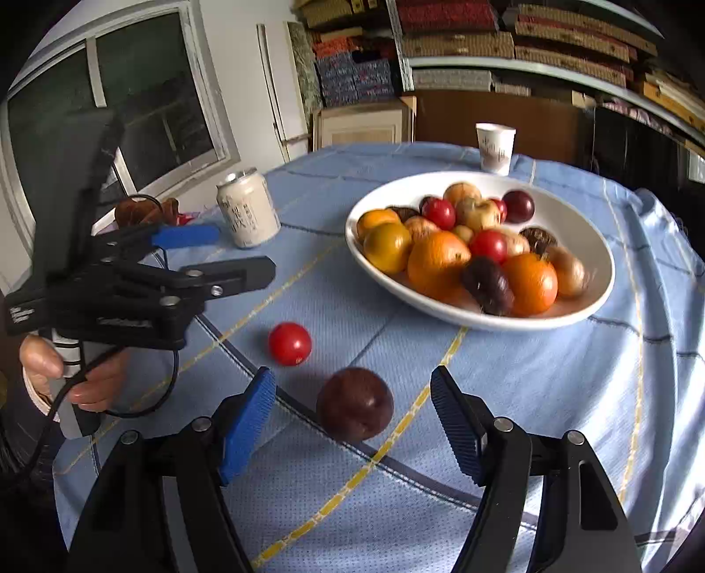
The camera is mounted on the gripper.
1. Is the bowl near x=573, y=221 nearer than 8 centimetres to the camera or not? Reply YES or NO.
NO
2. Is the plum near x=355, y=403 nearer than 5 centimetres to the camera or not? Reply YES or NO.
NO
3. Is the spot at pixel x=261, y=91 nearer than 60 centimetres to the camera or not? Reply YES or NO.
NO
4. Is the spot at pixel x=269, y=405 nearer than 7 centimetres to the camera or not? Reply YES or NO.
NO
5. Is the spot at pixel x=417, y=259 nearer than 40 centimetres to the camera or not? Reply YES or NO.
YES
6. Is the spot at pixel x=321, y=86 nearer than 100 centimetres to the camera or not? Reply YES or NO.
NO
